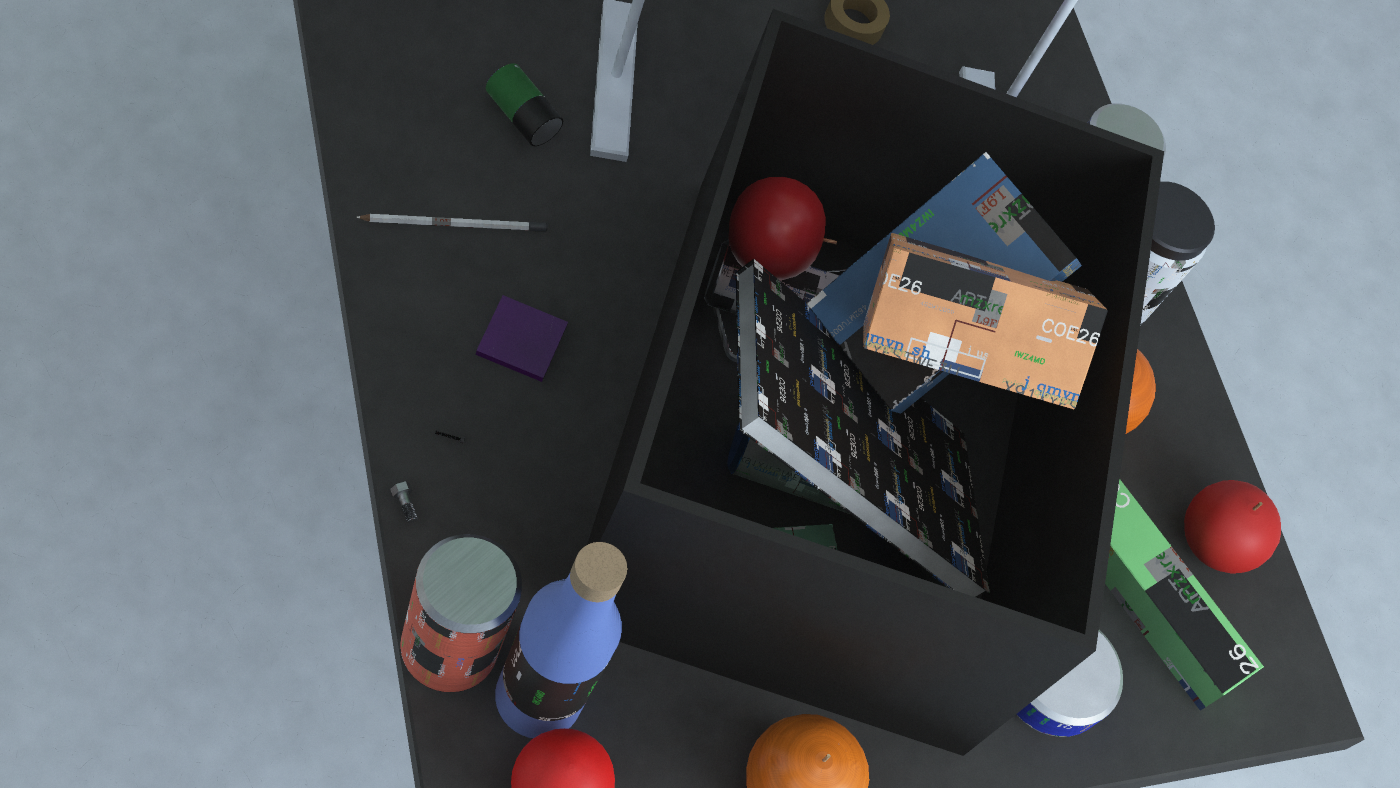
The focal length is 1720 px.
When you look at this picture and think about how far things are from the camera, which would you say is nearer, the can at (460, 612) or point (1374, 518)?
The can at (460, 612)
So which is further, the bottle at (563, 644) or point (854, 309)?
Point (854, 309)
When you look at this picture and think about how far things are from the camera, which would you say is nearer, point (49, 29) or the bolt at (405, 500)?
The bolt at (405, 500)
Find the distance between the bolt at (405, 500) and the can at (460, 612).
0.17m
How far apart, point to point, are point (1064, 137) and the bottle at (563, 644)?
0.53m
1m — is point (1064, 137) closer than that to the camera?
No
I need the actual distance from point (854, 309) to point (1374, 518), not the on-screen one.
1.33m
